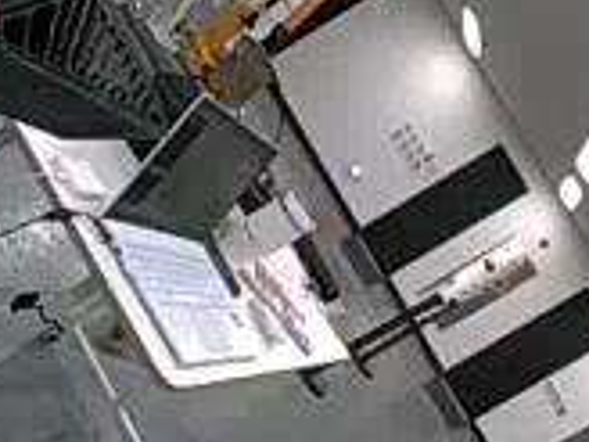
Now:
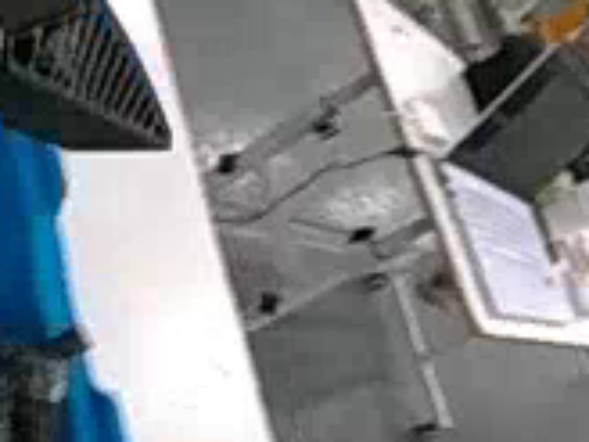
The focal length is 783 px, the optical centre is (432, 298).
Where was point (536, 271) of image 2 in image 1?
[219, 309]
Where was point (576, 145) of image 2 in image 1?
[240, 182]
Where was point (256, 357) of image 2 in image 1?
out of view
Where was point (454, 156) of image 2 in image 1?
[114, 211]
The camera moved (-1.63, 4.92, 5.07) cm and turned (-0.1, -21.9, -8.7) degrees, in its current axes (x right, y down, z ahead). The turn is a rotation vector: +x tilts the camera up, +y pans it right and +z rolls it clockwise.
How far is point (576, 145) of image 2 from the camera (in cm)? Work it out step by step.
In image 1: (240, 182)
Lens distortion: small
Without the rotation = (240, 182) rotated by (0.1, 21.9, 8.7) degrees = (562, 178)
Disparity in y = 178 - 145 = 33 px
Pixels from centre = 178 - 298 = -120 px
Depth = (focal length * move down - pixels from centre * move ahead) / disparity = (783 * 4.92 - (-120) * 5.07) / 33 = (3852.36 - (-608.4)) / 33 = 4460.76 / 33 = 135.2 cm
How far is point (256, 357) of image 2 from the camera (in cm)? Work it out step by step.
In image 1: out of view, so can't triangulate
Estimated depth ~ 178.5 cm
